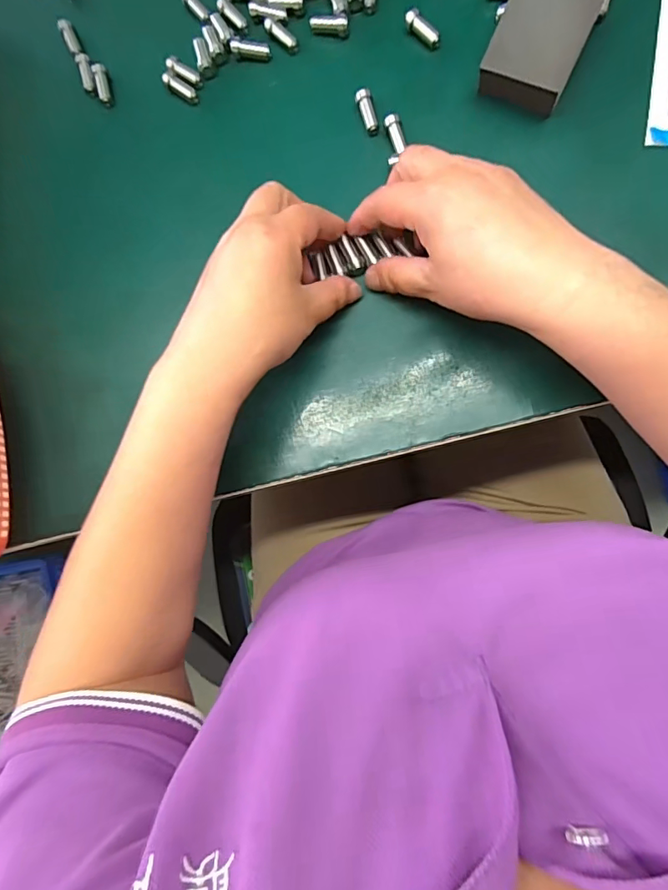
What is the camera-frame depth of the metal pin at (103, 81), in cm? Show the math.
Edges: (98, 62), (107, 106)
Real size across the line of sight ~ 3.2 cm
Size in pixels = sqrt((107 - 98)**2 + (106 - 62)**2) = 45 px
Focal length ~ 480 px
Distance = focal length * real size / size in pixels = 480 * 3.2 / 45 = 34.1 cm
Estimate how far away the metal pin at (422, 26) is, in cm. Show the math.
Edges: (405, 13), (438, 47)
Real size across the line of sight ~ 3.1 cm
Size in pixels = sqrt((438 - 405)**2 + (47 - 13)**2) = 47 px
Distance = focal length * real size / size in pixels = 480 * 3.1 / 47 = 31.7 cm
